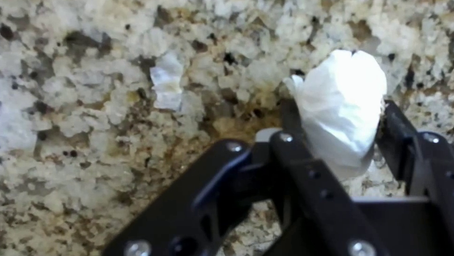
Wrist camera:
camera proximity the small flake vs the white garlic bulb	The white garlic bulb.
the small flake physical width	14 millimetres.
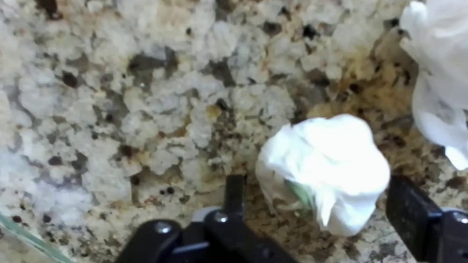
the white garlic bulb physical width	50 millimetres.
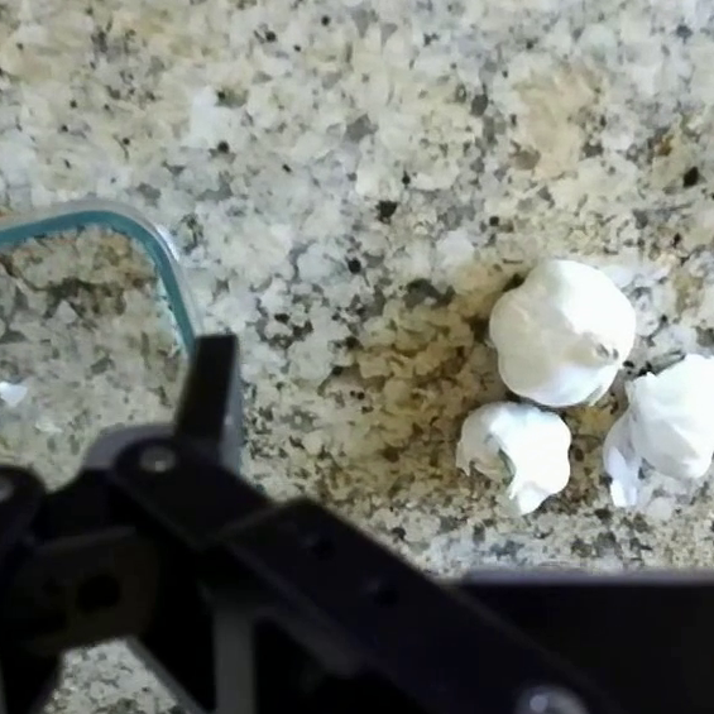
the smaller bulb seen at (516, 454) physical width	53 millimetres.
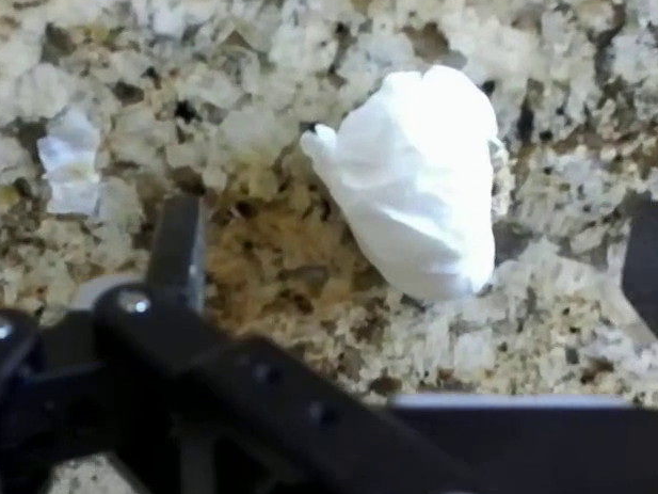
the skin flake physical width	14 millimetres.
